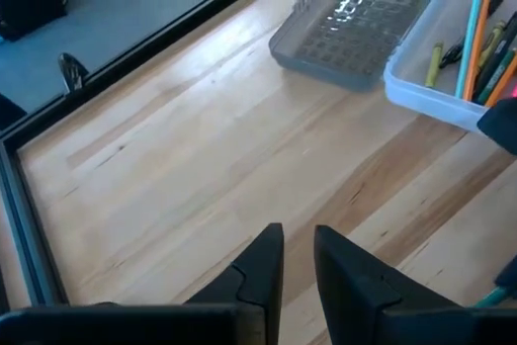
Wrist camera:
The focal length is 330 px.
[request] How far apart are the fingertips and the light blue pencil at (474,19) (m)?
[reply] Around 0.351 m.
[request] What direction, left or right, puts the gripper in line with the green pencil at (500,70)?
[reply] Right.
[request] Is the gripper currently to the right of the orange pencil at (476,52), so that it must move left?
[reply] No.
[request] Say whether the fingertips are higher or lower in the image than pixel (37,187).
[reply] Lower.
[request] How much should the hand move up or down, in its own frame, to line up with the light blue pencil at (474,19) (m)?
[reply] 0.102 m up.
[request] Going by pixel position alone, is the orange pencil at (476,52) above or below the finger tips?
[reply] Above.
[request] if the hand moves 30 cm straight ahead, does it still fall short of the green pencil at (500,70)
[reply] No.
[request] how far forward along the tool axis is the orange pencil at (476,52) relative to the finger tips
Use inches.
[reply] Around 9.7 in.
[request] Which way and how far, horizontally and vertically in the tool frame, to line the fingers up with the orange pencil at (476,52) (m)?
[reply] 0.187 m right, 0.070 m up.
